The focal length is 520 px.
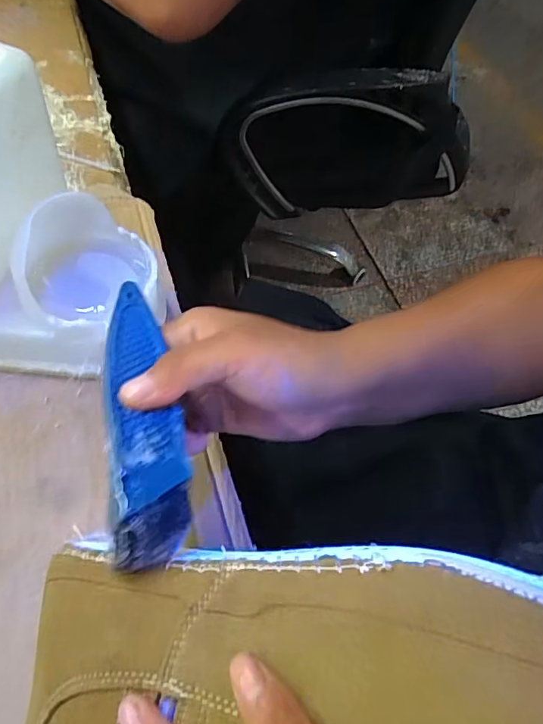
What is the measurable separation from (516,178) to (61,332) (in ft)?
5.790

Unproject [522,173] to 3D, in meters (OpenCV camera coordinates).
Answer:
(0.835, -0.637, 1.697)

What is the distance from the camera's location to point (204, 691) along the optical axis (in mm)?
192

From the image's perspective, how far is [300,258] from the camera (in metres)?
1.352

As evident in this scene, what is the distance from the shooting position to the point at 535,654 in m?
0.152

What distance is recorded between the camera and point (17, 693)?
0.911 ft

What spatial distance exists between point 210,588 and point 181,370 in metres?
0.089

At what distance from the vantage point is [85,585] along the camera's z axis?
0.752 ft

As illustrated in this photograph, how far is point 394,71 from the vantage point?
67.7 cm

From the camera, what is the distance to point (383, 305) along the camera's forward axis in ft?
4.342

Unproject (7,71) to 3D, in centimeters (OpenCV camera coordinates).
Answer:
(-14.3, -15.7, 25.8)

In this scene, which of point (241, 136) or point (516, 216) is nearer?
point (241, 136)

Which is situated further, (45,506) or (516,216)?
(516,216)

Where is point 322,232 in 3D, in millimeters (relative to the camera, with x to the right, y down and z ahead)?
(145, -377, 1453)

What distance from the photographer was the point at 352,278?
1.332 metres

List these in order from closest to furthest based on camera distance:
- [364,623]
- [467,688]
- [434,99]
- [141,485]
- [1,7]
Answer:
[467,688], [364,623], [141,485], [1,7], [434,99]

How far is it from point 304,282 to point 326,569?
1173mm

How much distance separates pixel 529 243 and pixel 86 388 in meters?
1.525

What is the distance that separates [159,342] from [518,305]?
224 mm

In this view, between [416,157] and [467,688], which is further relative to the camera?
[416,157]

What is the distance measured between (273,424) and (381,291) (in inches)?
44.42

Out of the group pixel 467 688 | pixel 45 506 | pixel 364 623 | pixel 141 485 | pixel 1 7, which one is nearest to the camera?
pixel 467 688

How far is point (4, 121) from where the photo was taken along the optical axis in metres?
0.259
